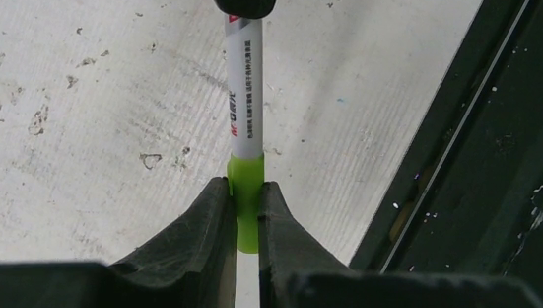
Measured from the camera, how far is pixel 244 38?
110 millimetres

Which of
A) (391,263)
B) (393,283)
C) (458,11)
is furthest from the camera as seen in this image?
(391,263)

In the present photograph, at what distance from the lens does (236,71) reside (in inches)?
4.56

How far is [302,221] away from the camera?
0.917ft

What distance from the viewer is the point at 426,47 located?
261mm

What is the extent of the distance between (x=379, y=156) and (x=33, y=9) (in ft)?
0.797

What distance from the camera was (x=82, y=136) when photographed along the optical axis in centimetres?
27.8

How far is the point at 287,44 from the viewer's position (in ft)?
0.867

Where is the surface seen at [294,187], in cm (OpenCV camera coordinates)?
(1.5, 2.1, 27.6)

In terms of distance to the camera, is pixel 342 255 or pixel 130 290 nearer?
pixel 130 290

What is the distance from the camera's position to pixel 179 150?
27.7 cm

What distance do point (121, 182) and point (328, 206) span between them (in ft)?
0.450

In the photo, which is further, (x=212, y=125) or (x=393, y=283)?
(x=212, y=125)

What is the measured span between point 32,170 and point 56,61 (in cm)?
7.5

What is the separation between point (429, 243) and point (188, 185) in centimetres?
15.9

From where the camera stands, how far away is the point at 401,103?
0.872 feet

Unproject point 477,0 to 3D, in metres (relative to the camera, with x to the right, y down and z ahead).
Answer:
(0.124, -0.092, 0.255)

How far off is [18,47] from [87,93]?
5.5 centimetres

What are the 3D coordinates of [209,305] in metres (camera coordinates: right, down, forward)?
(-0.010, 0.025, 0.070)

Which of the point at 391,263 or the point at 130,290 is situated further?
the point at 391,263

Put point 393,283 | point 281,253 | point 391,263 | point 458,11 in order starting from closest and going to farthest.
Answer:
point 393,283
point 281,253
point 458,11
point 391,263

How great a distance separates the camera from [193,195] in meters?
0.280

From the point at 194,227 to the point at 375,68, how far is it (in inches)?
7.77
